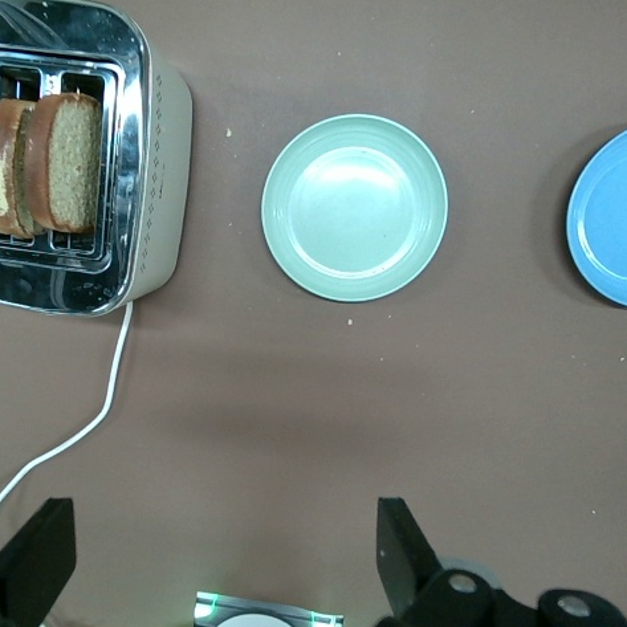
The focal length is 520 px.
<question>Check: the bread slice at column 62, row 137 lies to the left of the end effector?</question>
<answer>Yes</answer>
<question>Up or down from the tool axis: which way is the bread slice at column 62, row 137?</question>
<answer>Move the gripper up.</answer>
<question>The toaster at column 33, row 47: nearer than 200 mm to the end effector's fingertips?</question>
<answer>No</answer>
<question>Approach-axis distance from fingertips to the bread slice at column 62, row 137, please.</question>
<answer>Roughly 23.4 cm ahead of the tips.</answer>
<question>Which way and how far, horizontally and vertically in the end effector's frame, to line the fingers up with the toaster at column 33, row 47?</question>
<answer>Move the gripper 16.6 cm to the left and 24.9 cm up.</answer>
